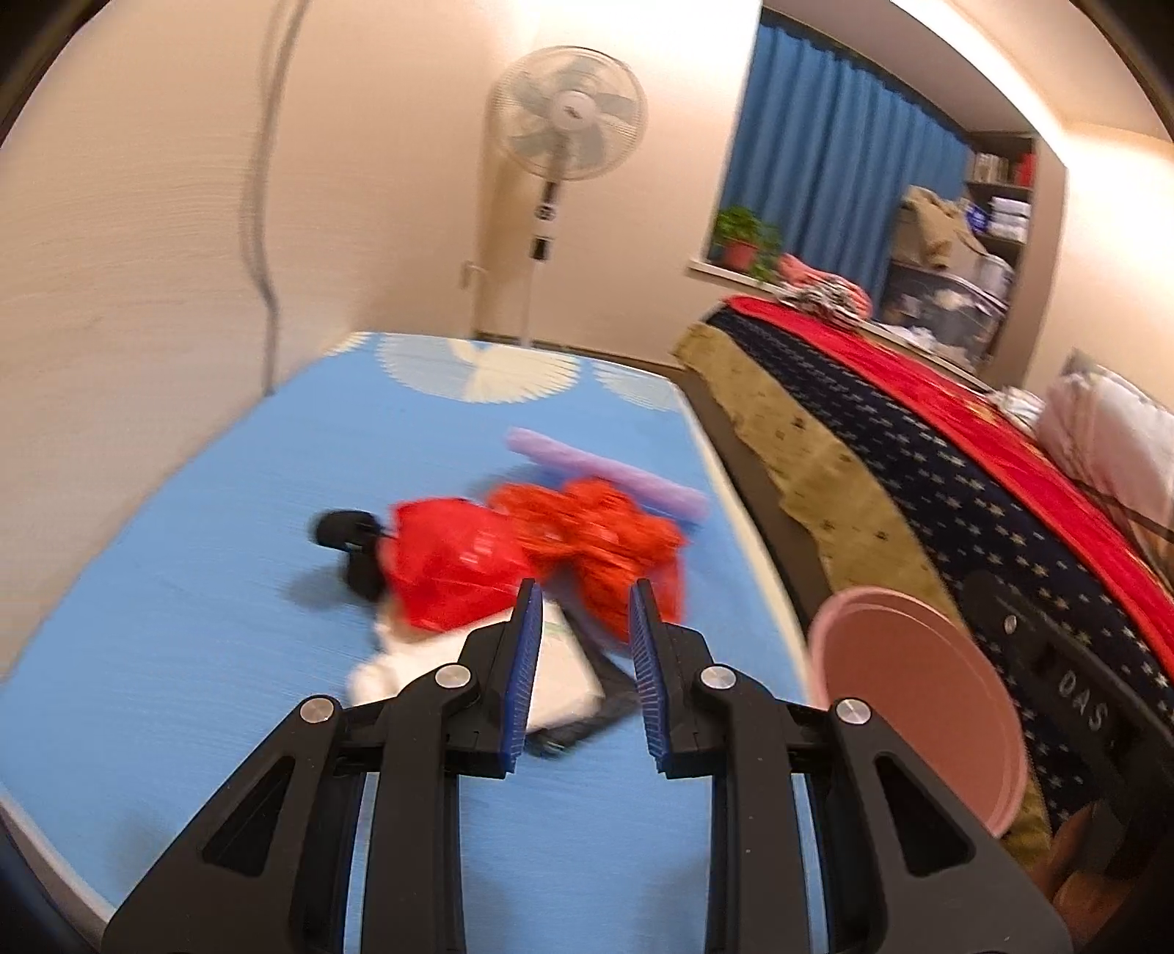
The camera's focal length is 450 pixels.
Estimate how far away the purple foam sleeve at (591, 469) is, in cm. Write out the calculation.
Actual span ≈ 14.9 cm
Opposite edges: (505, 437), (707, 512)
Span in pixels = √((707 - 505)² + (512 - 437)²) = 215 px
Distance = focal length · actual span / span in pixels = 450 · 14.9 / 215 = 31.2 cm
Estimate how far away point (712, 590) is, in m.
0.28
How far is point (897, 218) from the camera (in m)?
1.83
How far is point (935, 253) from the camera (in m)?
1.60
